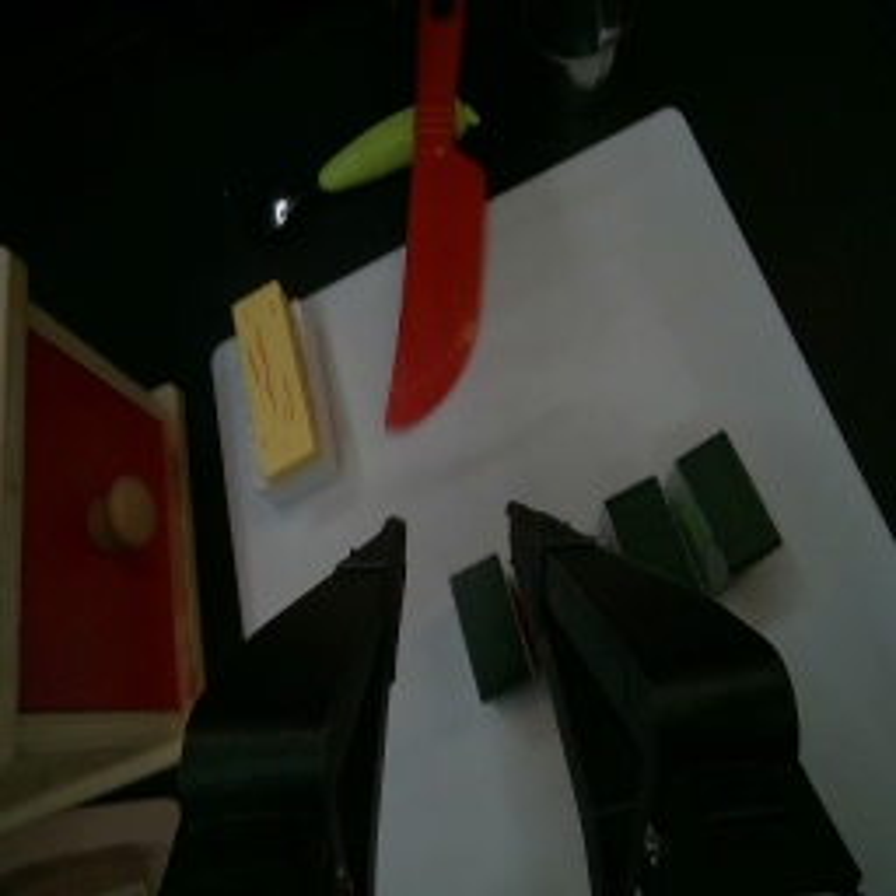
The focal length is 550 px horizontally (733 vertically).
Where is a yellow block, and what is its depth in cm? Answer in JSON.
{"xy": [274, 383], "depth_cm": 27.8}
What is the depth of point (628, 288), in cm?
28.2
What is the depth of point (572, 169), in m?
0.306
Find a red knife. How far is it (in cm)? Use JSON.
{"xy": [439, 250], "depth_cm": 30.9}
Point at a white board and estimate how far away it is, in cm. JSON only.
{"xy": [666, 320], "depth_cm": 27.4}
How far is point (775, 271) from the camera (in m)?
0.271
